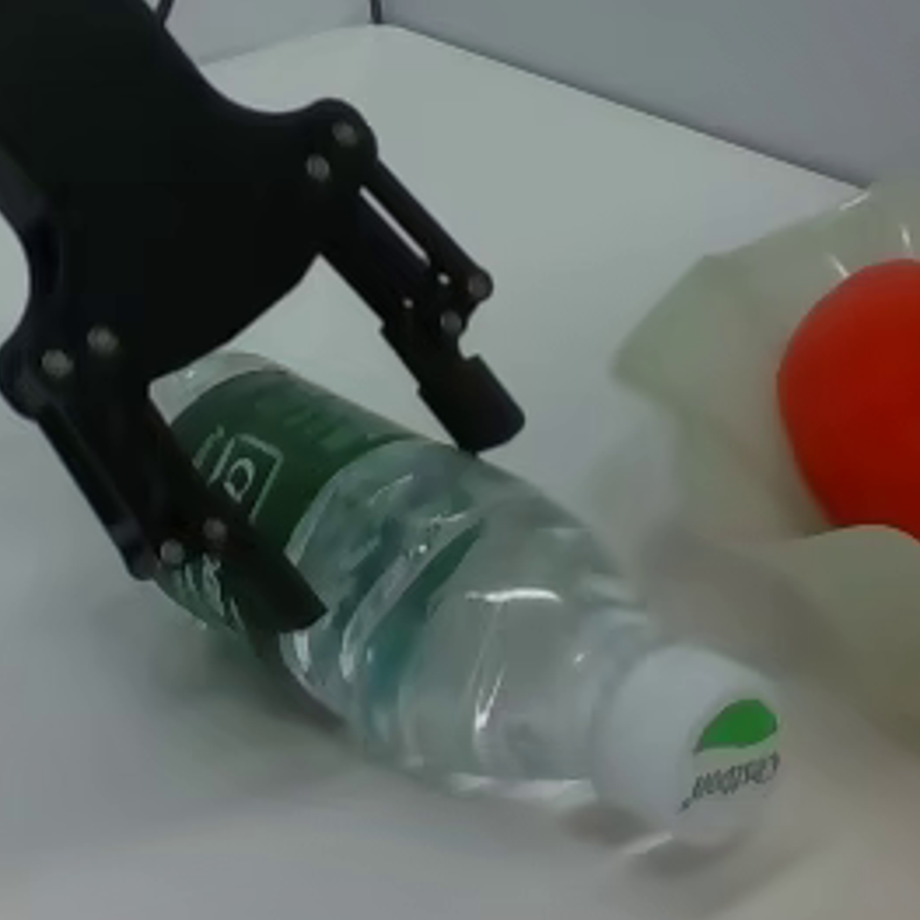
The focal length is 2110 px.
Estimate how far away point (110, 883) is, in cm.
41.4
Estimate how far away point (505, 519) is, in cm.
41.3
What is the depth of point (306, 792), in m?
0.431
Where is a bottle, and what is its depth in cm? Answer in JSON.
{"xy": [484, 641], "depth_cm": 39.7}
